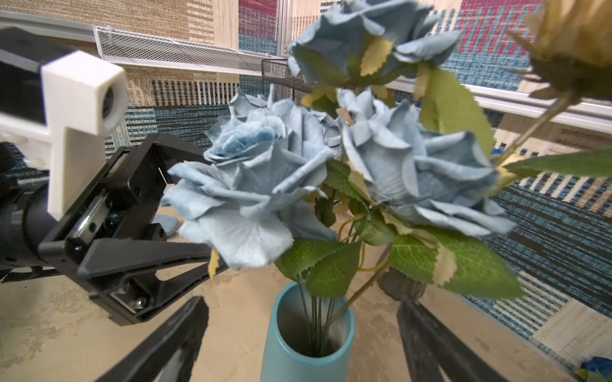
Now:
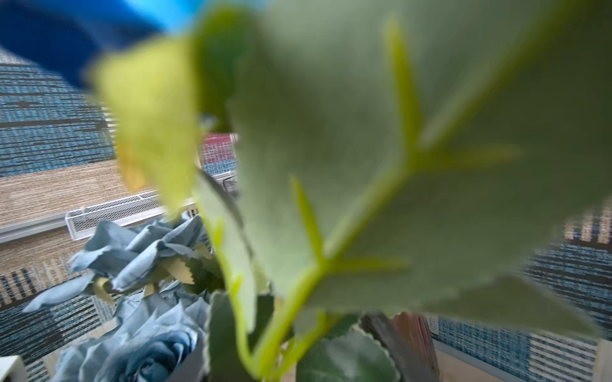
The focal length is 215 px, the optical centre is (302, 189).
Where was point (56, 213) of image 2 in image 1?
[78, 22]
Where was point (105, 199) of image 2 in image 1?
[133, 29]
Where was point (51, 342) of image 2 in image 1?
hidden
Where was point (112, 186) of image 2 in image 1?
[141, 16]
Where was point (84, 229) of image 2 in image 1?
[111, 55]
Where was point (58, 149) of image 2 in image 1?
out of view
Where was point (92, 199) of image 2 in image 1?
[118, 22]
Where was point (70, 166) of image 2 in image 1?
out of view
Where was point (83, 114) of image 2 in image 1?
out of view
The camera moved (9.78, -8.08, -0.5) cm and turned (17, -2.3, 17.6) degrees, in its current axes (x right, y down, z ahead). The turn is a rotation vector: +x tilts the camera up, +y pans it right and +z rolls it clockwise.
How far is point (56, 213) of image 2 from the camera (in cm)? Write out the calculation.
In image 1: (78, 22)
Lens distortion: small, but non-square pixels can throw off triangulation
Depth ~ 51.8 cm
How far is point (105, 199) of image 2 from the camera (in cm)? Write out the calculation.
In image 1: (133, 29)
Lens distortion: small, but non-square pixels can throw off triangulation
Depth ~ 57.9 cm
